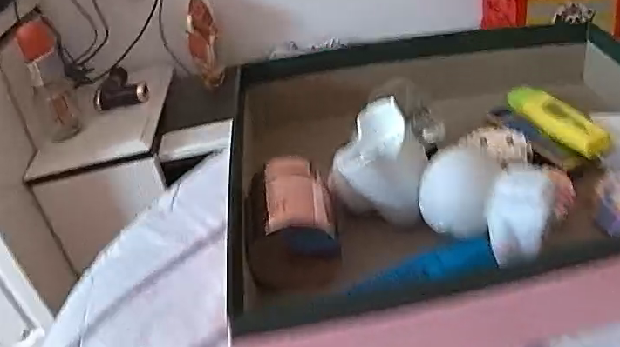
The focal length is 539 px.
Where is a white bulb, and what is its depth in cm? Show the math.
Location: (459, 188)
Opposite edges: (445, 234), (472, 144)
Apparent span = sqrt((472 - 445)^2 + (234 - 144)^2) = 94 px
Physical span ≈ 4.7 cm
Distance = focal length * physical span / apparent span = 539 * 4.7 / 94 = 27.0 cm
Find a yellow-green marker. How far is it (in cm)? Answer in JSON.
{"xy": [555, 117], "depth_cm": 33.9}
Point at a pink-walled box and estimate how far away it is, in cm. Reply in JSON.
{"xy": [490, 332], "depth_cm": 22.2}
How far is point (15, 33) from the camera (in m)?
0.91
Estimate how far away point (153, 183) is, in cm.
99.3
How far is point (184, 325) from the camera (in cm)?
25.4
